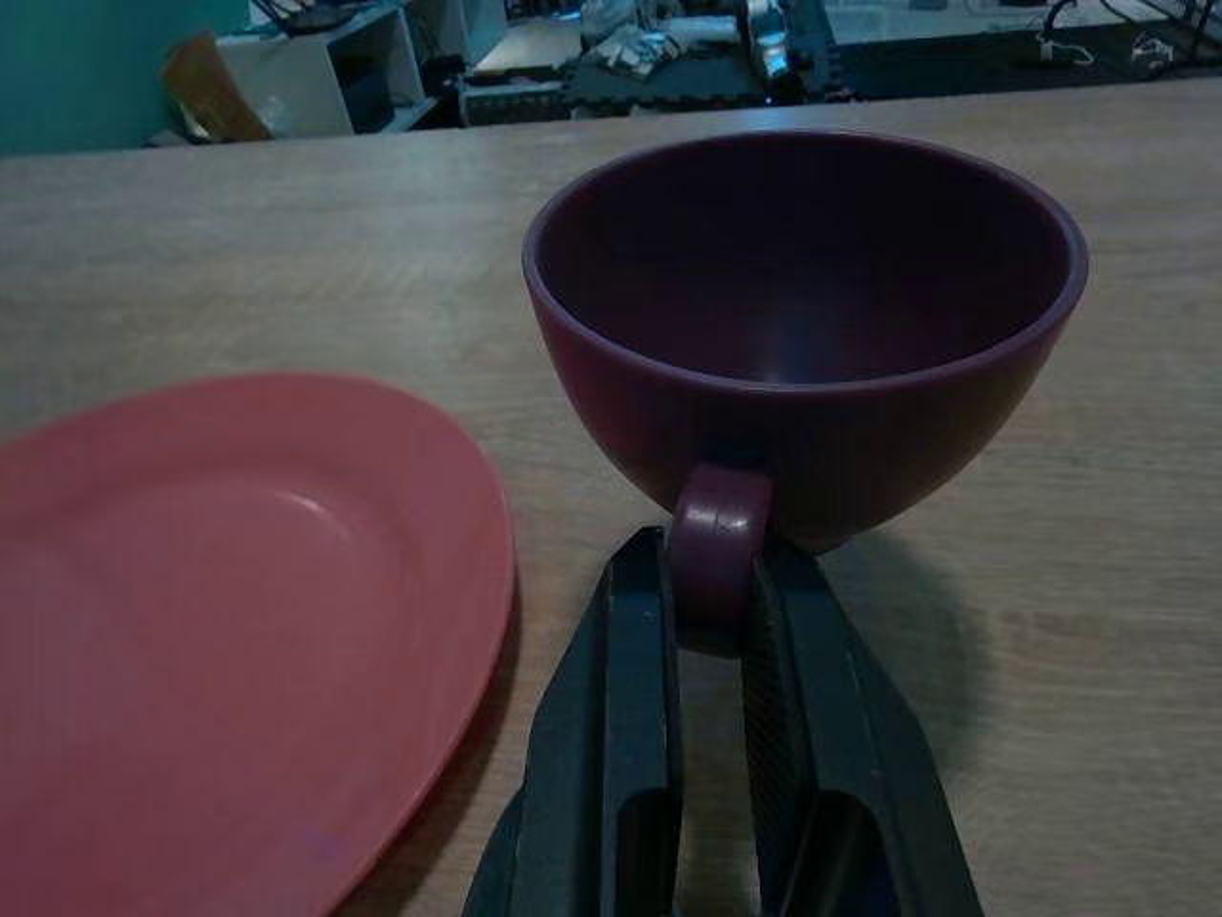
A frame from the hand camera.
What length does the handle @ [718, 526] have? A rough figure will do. 2 centimeters.
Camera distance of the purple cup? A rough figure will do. 17 centimeters.
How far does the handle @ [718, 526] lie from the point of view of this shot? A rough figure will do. 9 centimeters.
